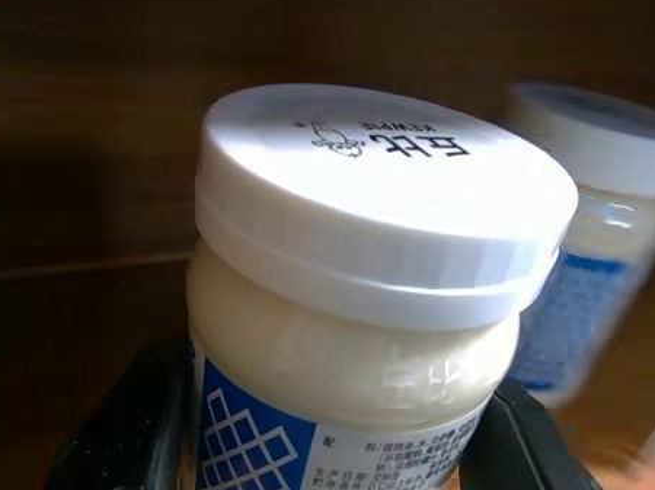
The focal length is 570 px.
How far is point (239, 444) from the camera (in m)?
0.082
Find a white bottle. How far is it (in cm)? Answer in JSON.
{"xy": [380, 229], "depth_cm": 6.0}
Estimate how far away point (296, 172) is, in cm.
6.5
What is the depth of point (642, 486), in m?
0.167
